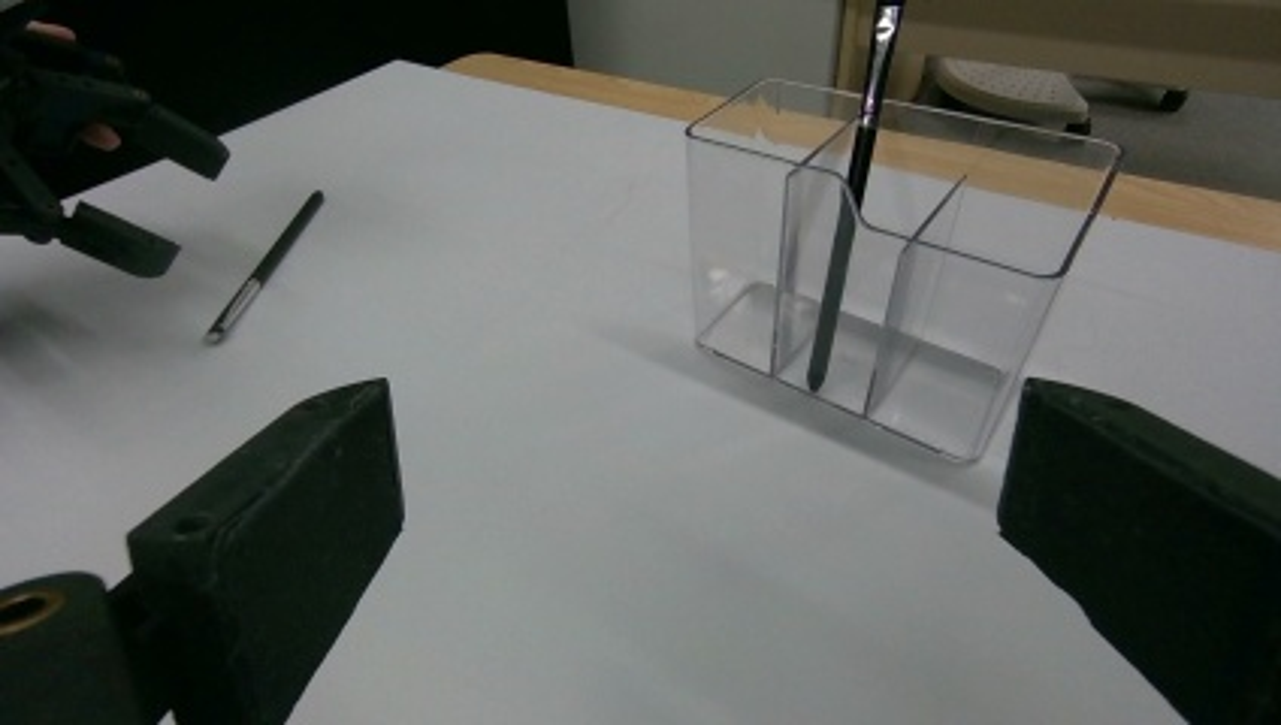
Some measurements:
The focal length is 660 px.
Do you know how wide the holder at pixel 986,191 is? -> Close to 12.5 cm.
